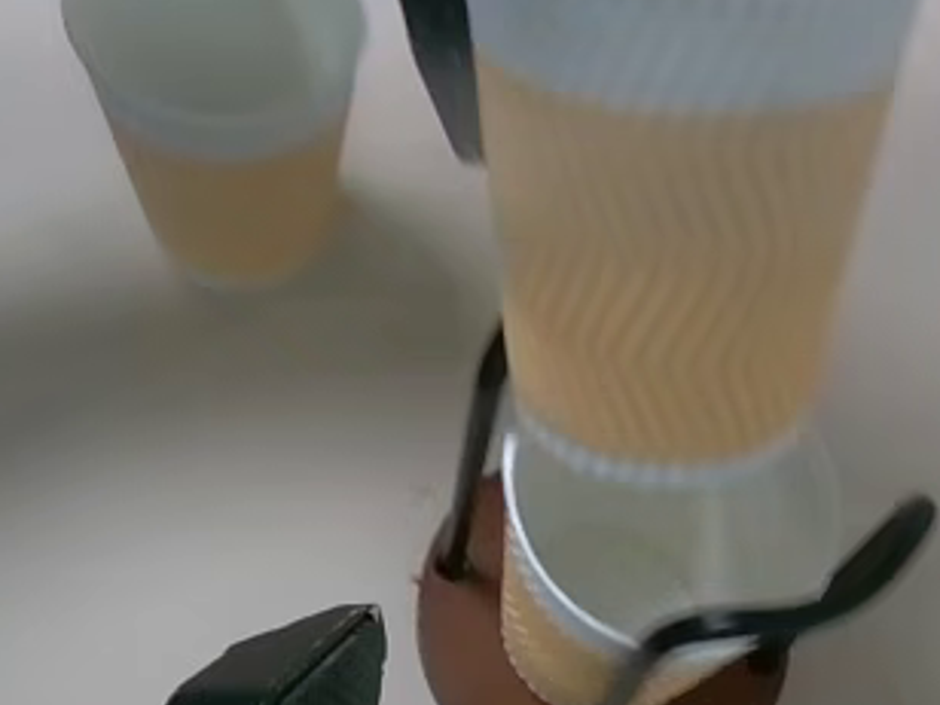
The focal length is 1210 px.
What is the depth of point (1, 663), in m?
0.306
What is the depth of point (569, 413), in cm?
20.0
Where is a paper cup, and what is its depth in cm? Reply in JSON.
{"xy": [212, 13], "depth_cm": 32.9}
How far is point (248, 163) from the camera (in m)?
0.305
